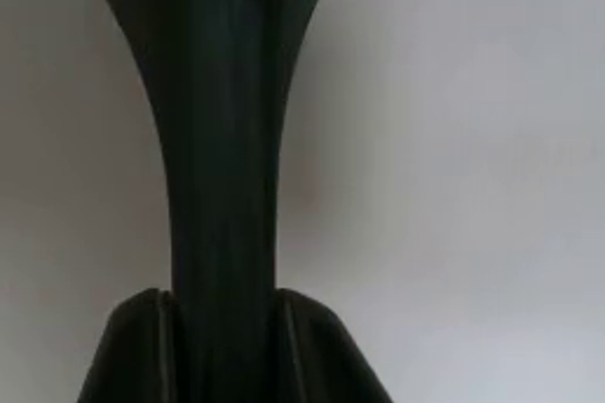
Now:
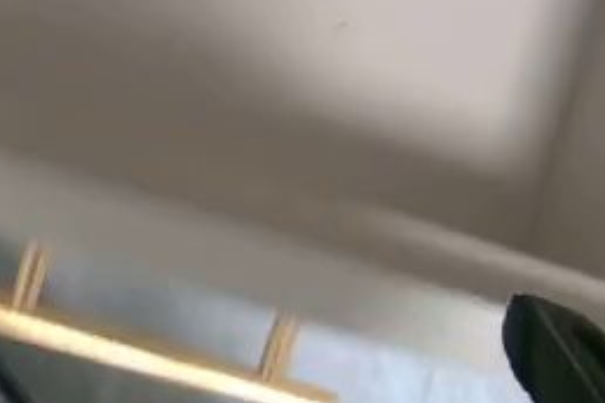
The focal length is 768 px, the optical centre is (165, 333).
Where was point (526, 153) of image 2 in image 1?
out of view
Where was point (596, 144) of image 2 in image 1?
out of view
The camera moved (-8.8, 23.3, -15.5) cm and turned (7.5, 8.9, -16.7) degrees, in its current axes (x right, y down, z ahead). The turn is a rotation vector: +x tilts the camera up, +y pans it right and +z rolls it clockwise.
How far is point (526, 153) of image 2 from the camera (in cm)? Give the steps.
Match in image 1: out of view, so can't triangulate
Depth ≈ 35.0 cm
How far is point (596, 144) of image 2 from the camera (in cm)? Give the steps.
Match in image 1: out of view, so can't triangulate
Depth ≈ 31.1 cm
